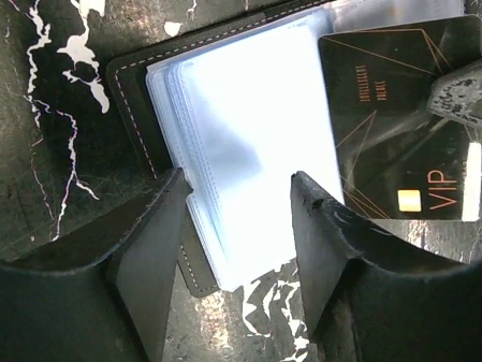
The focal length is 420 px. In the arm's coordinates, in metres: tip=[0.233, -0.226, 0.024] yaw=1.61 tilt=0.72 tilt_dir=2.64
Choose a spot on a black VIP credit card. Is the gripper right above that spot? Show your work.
Black VIP credit card: pixel (409, 161)
Spot straight below the gripper: (229, 174)
Error right in the image: about 0.069 m
Error up in the image: about 0.002 m
Image right, in the arm's axes = (cos(yaw), sin(yaw)) = (cos(1.61), sin(1.61)) = (-0.039, 0.999)
Image up, in the arm's axes = (-sin(yaw), cos(yaw)) = (-0.999, -0.039)
Move = error right * image right + error up * image up = 0.069 * (-0.039, 0.999) + 0.002 * (-0.999, -0.039) = (-0.005, 0.069) m
Target = tip + move = (0.233, -0.226) + (-0.005, 0.069) = (0.228, -0.157) m
Distance to move = sqrt((-0.005)^2 + 0.069^2) = 0.069 m
Lined up (within 0.02 m)? 0.069 >= 0.02, so no
